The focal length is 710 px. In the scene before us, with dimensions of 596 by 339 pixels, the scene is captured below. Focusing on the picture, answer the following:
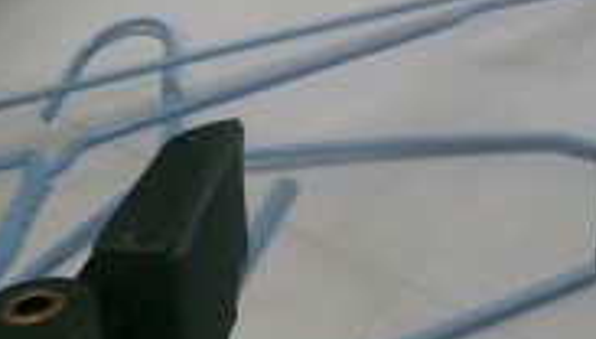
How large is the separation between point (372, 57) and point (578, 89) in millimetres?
80

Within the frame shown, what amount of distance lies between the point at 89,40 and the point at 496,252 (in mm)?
208

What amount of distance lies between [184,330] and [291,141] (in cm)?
19.0

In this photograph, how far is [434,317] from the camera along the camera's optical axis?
20.3 cm

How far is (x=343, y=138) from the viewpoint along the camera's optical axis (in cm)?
25.5

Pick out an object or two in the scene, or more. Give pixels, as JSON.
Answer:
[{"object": "hangers", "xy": [405, 145]}]

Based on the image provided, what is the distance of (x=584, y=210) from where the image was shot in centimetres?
21.2

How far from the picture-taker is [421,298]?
208 millimetres

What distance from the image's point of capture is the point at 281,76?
0.931ft

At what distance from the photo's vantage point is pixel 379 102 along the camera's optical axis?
0.262 metres

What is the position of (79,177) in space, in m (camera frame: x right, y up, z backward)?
(-0.081, -0.003, -0.275)

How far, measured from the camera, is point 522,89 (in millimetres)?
249

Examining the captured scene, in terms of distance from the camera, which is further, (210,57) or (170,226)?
(210,57)

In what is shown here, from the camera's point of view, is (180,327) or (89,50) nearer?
(180,327)

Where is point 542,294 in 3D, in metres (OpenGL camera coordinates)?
(0.069, -0.035, -0.197)

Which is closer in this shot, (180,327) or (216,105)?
(180,327)

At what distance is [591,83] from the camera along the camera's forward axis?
0.242 m

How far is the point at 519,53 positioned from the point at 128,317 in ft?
0.723
